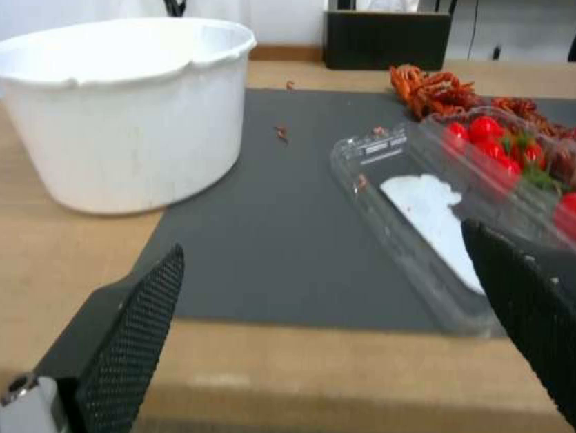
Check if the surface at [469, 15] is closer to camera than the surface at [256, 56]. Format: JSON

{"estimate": false}

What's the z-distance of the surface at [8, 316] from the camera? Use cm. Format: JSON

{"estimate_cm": 22.4}

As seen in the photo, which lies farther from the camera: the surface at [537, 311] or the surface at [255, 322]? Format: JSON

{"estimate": "surface at [255, 322]"}

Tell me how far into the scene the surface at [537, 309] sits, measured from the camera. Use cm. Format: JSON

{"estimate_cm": 8.2}

